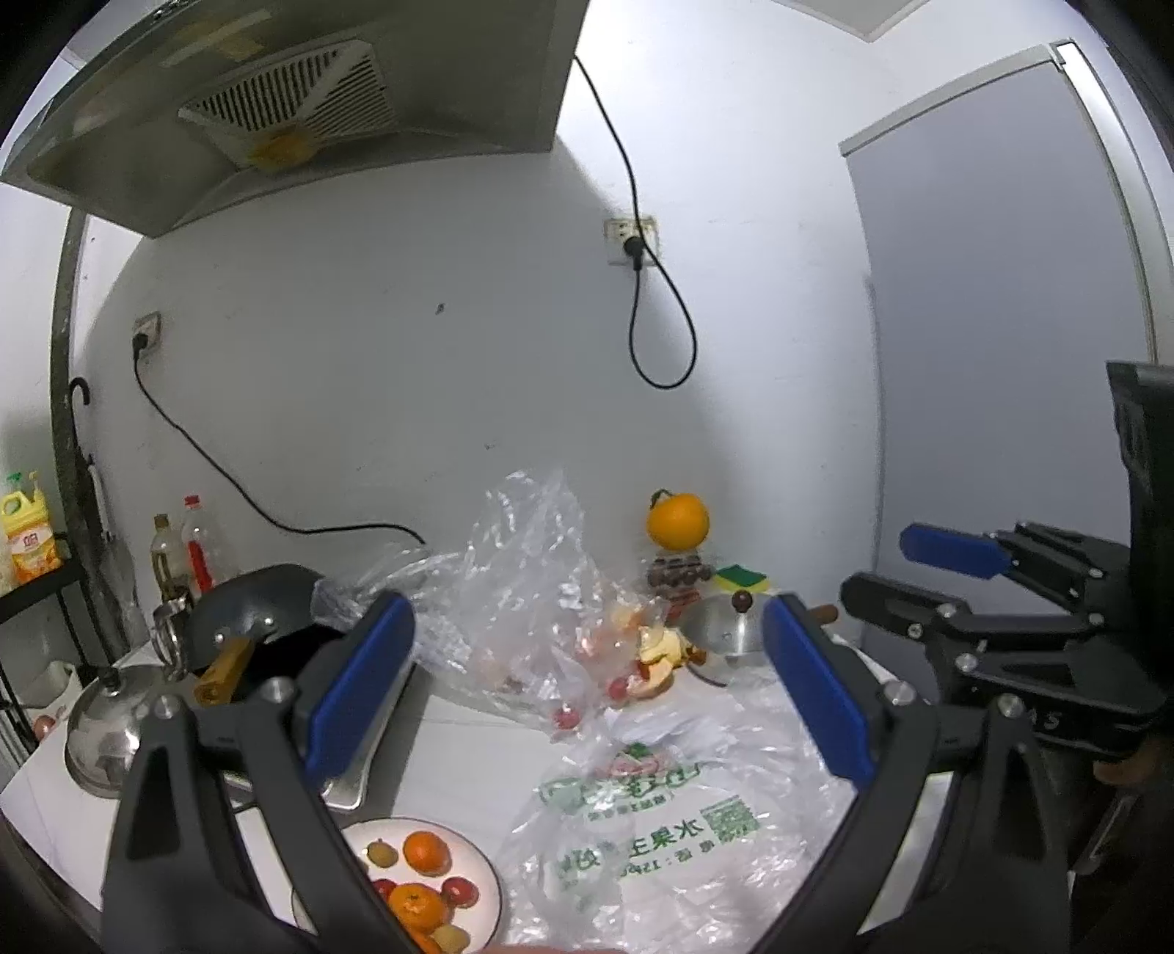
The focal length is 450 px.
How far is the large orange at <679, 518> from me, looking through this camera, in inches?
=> It's roughly 26.0in from the lens.
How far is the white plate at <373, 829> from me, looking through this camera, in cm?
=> It's about 27.0cm away.
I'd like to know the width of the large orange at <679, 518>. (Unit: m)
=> 0.096m, roughly.
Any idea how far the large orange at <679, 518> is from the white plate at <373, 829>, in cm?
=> 56.6cm
